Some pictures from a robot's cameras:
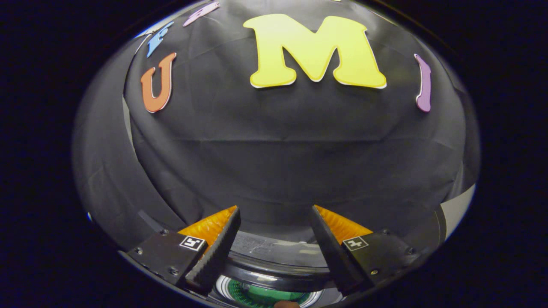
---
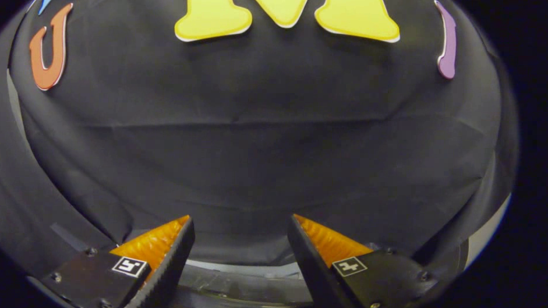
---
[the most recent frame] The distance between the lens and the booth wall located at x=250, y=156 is 37.0 cm.
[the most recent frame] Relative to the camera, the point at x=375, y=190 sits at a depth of 45.0 cm.
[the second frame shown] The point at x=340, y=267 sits 7.3 cm from the camera.
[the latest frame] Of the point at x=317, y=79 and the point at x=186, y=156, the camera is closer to the point at x=317, y=79.
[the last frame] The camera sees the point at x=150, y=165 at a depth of 38.8 cm.
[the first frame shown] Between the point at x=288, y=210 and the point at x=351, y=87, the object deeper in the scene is the point at x=288, y=210.
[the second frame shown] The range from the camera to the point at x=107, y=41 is 18.1 cm.
